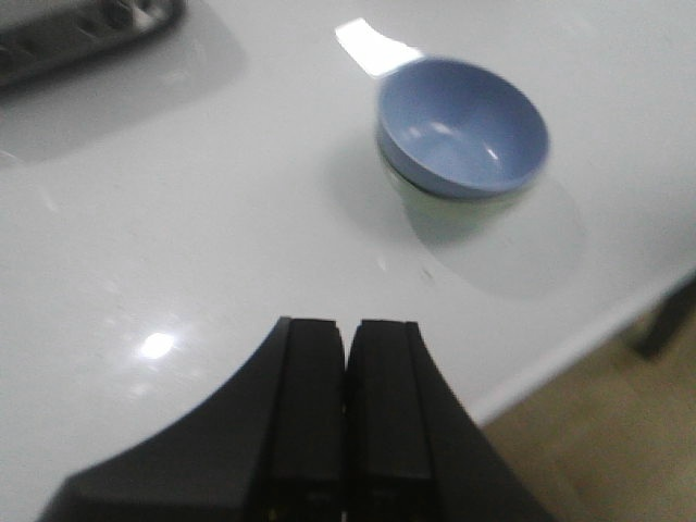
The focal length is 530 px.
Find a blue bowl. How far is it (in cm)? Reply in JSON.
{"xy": [460, 133], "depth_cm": 46.5}
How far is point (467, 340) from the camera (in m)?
0.38
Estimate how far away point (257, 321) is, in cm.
39.0
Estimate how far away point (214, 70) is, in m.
0.56
